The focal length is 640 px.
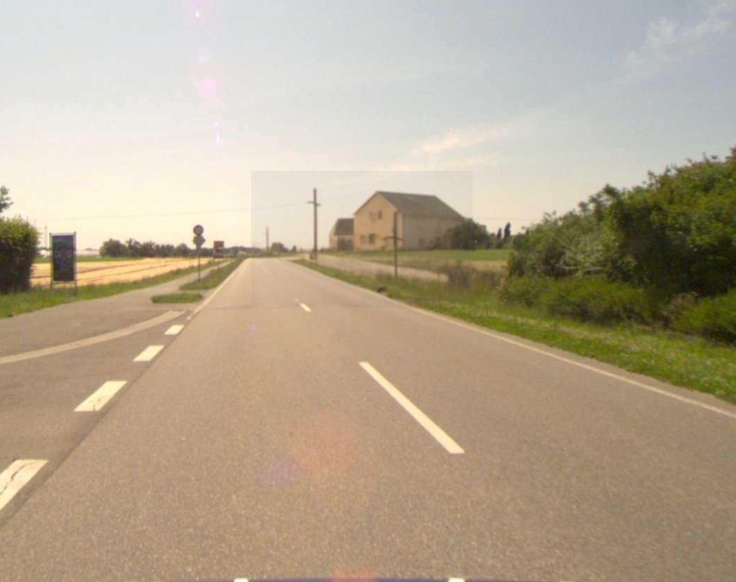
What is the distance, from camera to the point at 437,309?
17984 mm

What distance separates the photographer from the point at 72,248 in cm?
2563

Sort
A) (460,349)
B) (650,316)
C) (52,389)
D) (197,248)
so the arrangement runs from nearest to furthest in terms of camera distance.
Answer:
(52,389) → (460,349) → (650,316) → (197,248)

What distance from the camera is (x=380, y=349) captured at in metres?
11.2

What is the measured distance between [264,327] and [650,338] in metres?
7.33

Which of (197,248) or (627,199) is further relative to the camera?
(197,248)

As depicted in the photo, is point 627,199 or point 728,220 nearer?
point 728,220

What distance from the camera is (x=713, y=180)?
14.9 meters

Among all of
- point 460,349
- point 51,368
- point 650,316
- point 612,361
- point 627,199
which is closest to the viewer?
point 51,368

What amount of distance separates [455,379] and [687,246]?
6009 millimetres

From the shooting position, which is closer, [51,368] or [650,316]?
[51,368]

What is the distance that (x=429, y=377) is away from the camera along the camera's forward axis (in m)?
8.75

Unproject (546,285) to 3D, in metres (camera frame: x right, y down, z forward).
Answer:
(4.08, -0.17, 16.86)

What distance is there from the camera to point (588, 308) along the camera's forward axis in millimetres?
14275

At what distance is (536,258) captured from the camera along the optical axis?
1939 cm

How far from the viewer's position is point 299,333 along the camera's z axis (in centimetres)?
1290

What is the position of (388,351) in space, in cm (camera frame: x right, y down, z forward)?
(19, 100, 1088)

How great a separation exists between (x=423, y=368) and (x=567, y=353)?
283 cm

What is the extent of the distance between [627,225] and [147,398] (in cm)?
990

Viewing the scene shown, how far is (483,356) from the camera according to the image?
10.9m

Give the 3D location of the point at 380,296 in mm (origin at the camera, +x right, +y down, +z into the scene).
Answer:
(128, 194, 24326)

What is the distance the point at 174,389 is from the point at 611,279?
36.5 ft

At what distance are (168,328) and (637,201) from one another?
10103 mm
